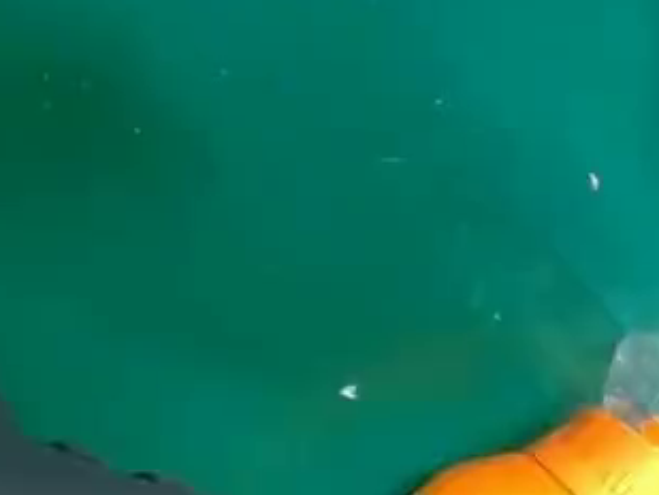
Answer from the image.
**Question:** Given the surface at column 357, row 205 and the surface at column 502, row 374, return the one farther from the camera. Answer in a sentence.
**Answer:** Checking the surface at column 357, row 205 against the surface at column 502, row 374, the farther from the camera turns out to be the surface at column 502, row 374.

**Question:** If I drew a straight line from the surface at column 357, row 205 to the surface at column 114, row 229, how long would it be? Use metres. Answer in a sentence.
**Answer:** distance from the surface at column 357, row 205 to the surface at column 114, row 229 is roughly 0.056 m

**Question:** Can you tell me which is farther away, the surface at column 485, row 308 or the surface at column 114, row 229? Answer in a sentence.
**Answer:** When the surface at column 485, row 308 and the surface at column 114, row 229 are compared by camera distance, the farther is the surface at column 485, row 308.

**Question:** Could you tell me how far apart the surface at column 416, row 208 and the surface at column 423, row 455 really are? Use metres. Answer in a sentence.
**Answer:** The actual distance between the surface at column 416, row 208 and the surface at column 423, row 455 is close to 0.078 m.

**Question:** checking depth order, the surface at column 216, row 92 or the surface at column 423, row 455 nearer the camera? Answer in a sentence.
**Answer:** Comparing the surface at column 216, row 92 with the surface at column 423, row 455, the nearer to the camera is the surface at column 216, row 92.

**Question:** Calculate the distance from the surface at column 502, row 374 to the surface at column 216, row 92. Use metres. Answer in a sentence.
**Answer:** Measured point to point, the surface at column 502, row 374 and the surface at column 216, row 92 are 0.117 m apart.

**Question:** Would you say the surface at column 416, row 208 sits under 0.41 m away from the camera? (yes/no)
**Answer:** Yes

